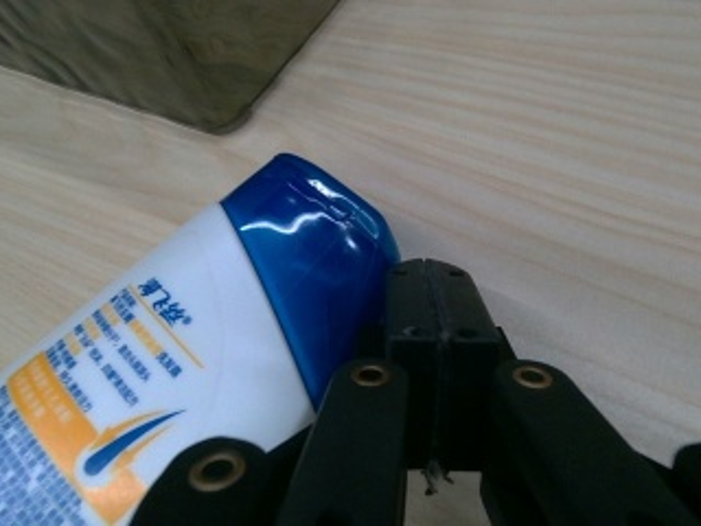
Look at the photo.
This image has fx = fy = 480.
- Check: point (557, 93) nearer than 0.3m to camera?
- Yes
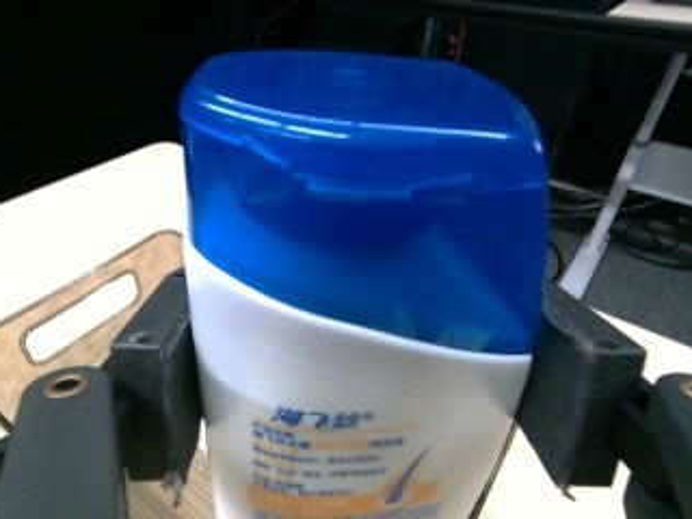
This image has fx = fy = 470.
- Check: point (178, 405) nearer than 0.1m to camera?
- Yes
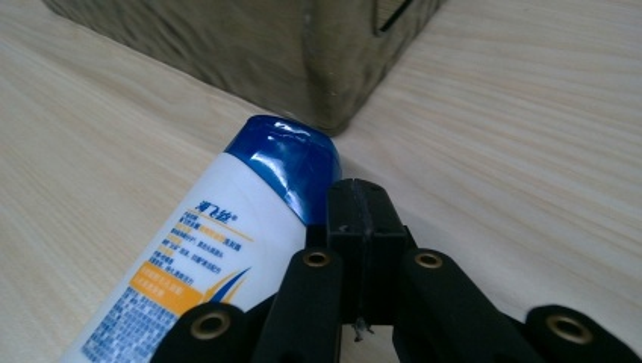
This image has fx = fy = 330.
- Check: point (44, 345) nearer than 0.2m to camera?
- Yes
